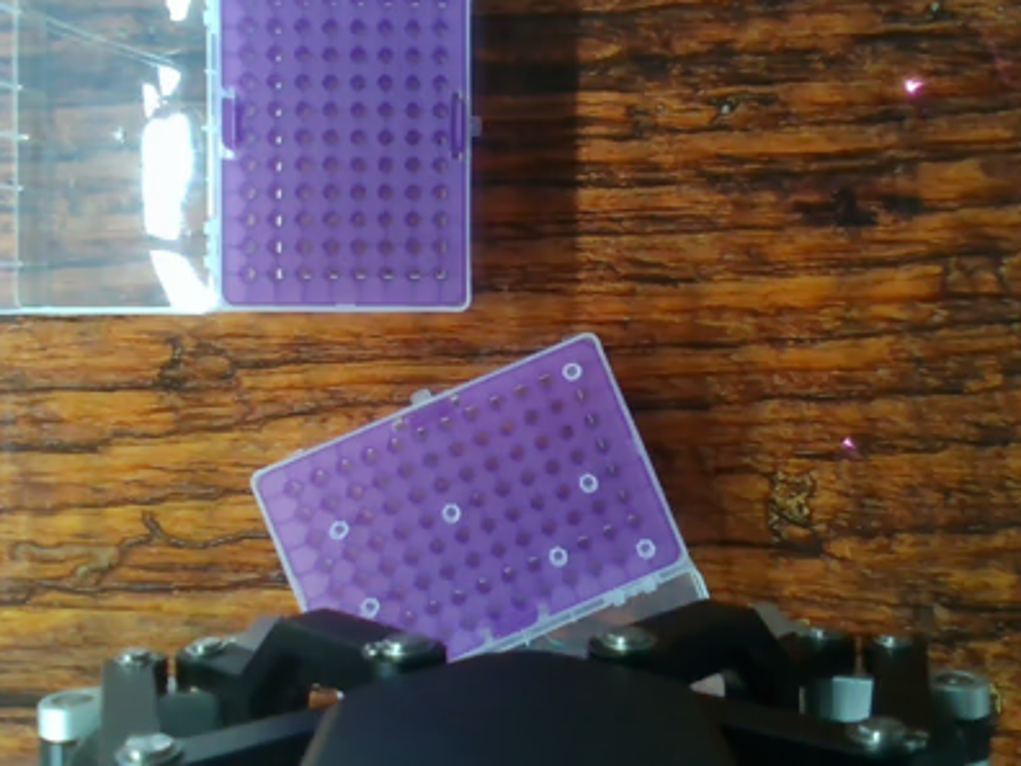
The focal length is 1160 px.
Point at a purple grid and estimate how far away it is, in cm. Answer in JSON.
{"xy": [511, 457], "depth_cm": 38.1}
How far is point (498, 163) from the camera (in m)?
0.425
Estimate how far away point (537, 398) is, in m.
0.382
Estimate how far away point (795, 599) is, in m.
0.426
